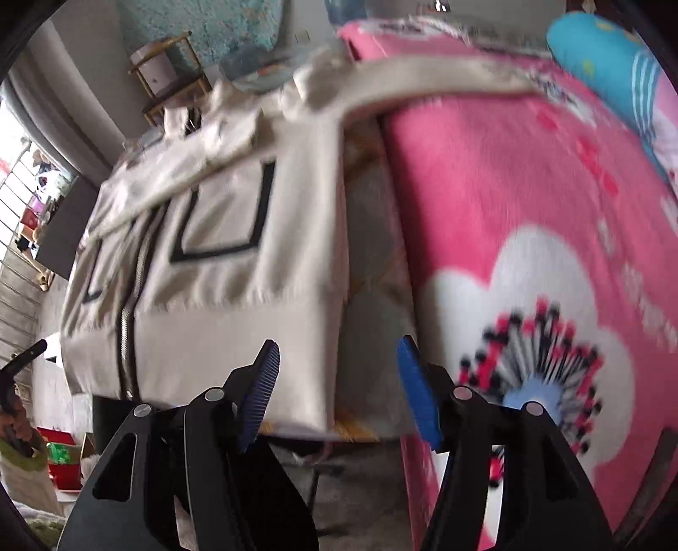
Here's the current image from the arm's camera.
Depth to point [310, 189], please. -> 23.0 centimetres
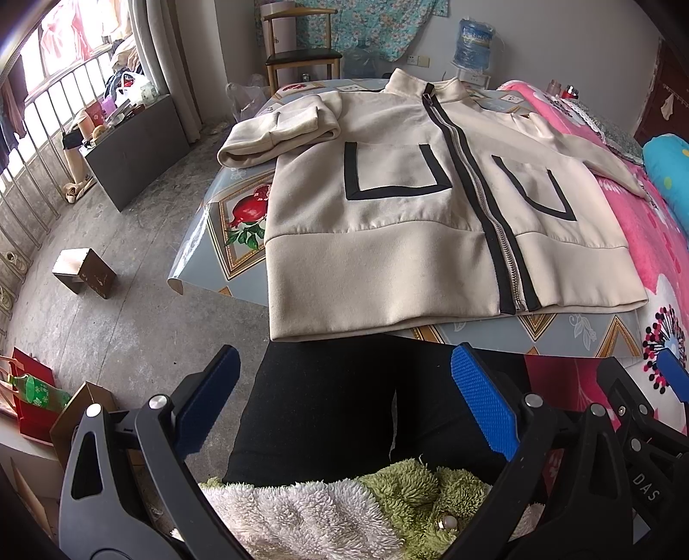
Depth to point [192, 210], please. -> 97.9 centimetres
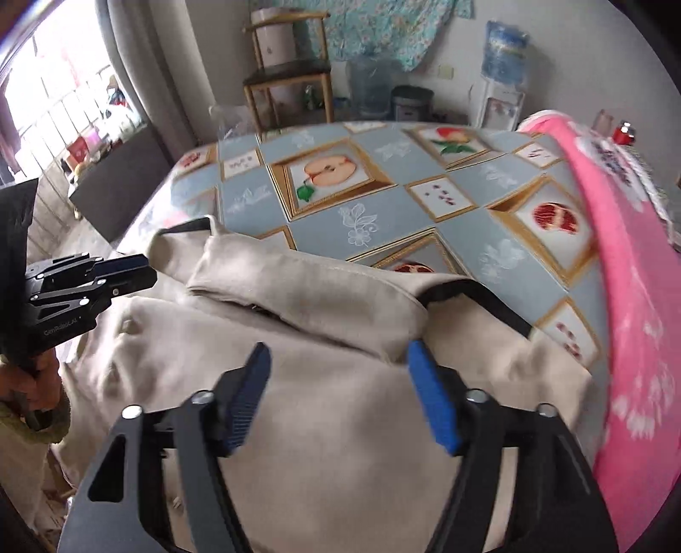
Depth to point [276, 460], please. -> 14.4 centimetres
